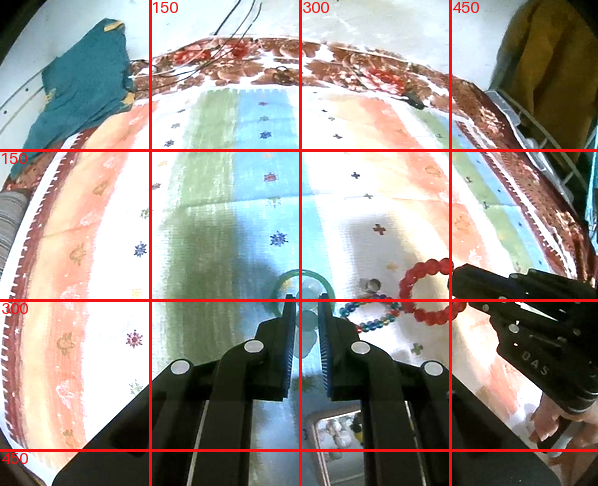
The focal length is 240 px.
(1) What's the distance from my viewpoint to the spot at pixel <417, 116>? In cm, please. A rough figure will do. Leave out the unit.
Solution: 58
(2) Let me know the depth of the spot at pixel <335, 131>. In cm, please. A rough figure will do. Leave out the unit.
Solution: 45
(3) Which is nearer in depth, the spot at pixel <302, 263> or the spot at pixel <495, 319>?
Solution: spot at pixel <495, 319>
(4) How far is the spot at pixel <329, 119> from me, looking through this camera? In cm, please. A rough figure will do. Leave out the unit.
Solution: 47
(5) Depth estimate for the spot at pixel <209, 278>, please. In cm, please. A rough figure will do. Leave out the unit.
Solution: 26
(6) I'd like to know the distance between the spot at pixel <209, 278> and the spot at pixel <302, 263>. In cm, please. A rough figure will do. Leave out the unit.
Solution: 11
